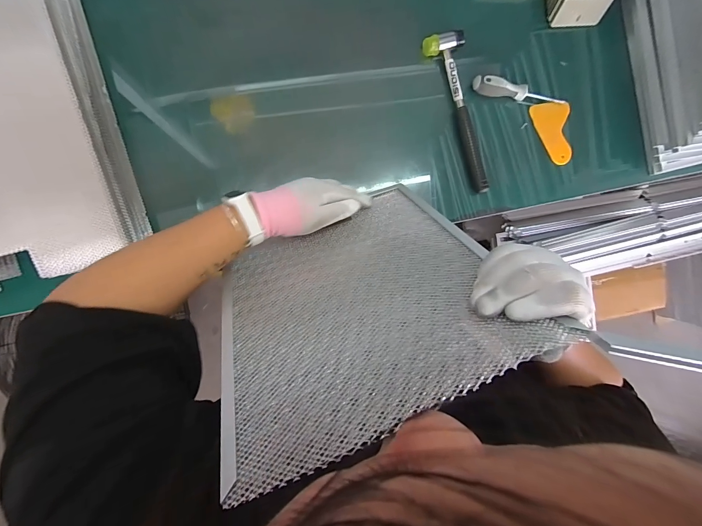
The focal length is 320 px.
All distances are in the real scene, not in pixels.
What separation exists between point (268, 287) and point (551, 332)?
274 mm

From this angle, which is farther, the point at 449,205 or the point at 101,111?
the point at 449,205

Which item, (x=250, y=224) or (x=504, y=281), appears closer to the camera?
(x=504, y=281)

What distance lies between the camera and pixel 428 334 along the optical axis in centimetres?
27.6

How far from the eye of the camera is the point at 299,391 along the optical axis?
0.263 metres

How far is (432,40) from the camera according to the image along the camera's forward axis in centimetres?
48.3

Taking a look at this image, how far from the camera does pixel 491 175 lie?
955 mm

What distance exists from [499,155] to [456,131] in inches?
18.46

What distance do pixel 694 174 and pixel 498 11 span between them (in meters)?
0.536

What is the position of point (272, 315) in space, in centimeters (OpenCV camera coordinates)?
(-8.1, 5.4, 33.5)

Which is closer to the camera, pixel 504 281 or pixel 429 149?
pixel 504 281

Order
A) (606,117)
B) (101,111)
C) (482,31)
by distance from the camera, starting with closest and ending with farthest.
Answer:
(101,111) < (606,117) < (482,31)

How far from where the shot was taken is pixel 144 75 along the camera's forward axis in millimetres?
765

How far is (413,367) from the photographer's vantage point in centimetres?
25.3

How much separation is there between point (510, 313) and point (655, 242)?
0.776m

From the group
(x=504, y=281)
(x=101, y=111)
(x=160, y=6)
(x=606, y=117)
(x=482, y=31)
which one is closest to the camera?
(x=504, y=281)

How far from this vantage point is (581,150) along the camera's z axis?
2.162 ft

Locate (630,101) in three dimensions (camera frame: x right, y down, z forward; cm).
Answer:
(47.9, -27.7, 55.7)

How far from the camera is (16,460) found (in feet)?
0.722

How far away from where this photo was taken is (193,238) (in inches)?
13.93

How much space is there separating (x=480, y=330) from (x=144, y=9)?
91.5 cm

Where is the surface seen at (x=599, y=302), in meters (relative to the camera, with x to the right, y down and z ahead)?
(0.800, 0.129, 1.039)

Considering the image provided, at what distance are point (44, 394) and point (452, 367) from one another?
0.317 m
